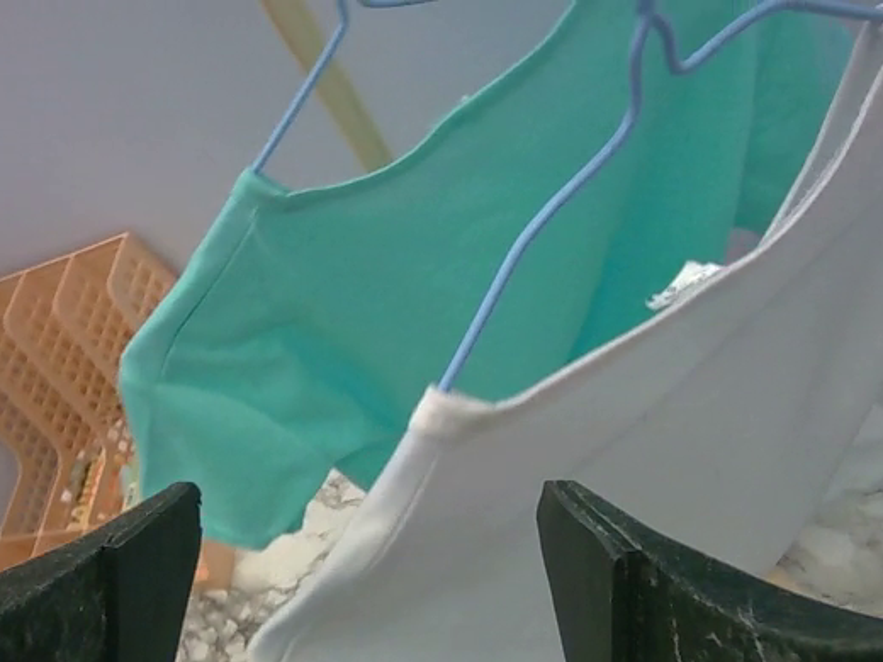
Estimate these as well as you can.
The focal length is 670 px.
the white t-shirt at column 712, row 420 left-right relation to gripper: right
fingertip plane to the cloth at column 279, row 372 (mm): 199
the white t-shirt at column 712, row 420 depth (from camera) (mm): 296
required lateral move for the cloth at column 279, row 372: left
